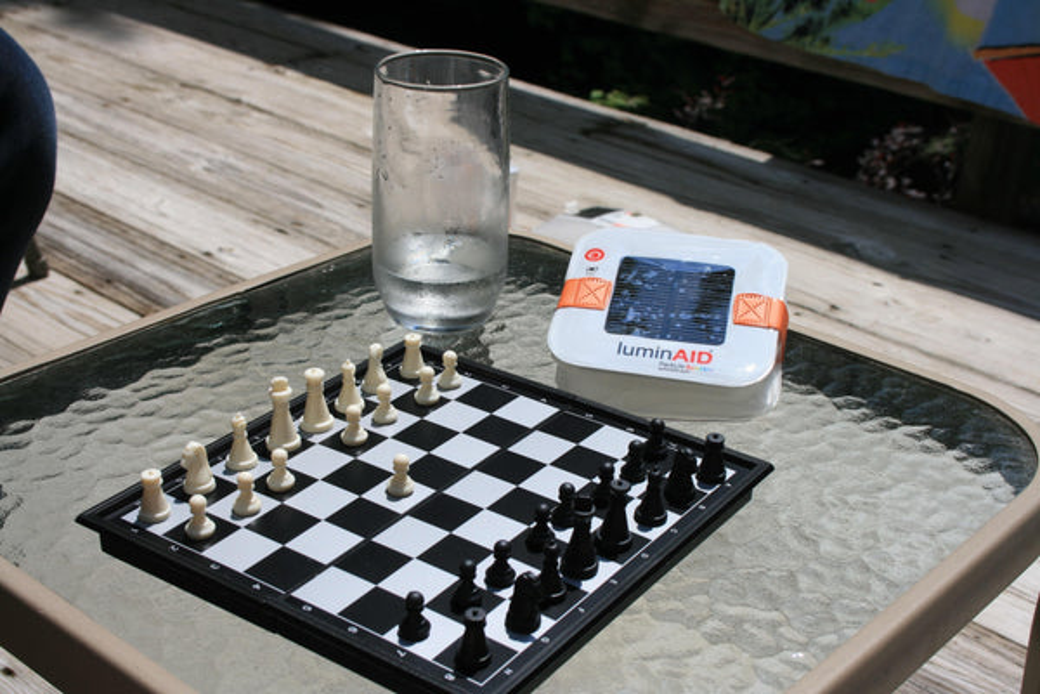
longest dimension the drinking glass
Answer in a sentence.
In the real world, the longest dimension of the drinking glass is about 15.2 cm.
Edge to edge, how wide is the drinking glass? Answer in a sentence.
The drinking glass is roughly 7.3 cm across.
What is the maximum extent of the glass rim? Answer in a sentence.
The length of the glass rim is about 7.1 cm.
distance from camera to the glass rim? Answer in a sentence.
The z-distance from the camera to the glass rim is 100.9 cm.
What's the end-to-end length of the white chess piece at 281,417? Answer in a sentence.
End to end, the white chess piece at 281,417 spans about 3.6 cm.
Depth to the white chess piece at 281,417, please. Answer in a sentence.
From the viewpoint of this photo, the white chess piece at 281,417 is 92.0 cm away.
